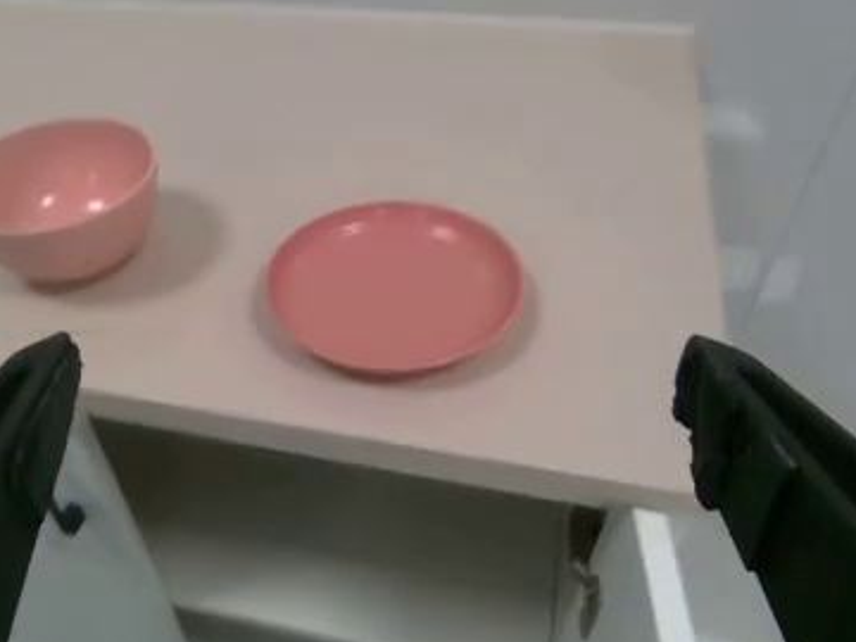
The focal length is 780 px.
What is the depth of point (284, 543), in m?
0.800
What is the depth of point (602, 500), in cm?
41.6
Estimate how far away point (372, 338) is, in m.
0.500
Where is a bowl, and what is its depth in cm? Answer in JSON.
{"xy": [55, 186], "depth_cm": 59.1}
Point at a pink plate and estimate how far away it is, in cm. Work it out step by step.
Location: (393, 274)
Edges: (269, 288), (521, 288)
Apparent span = 521 − 269 = 252 px
Physical span ≈ 16.4 cm
Depth = focal length × physical span / apparent span = 780 × 16.4 / 252 = 50.8 cm
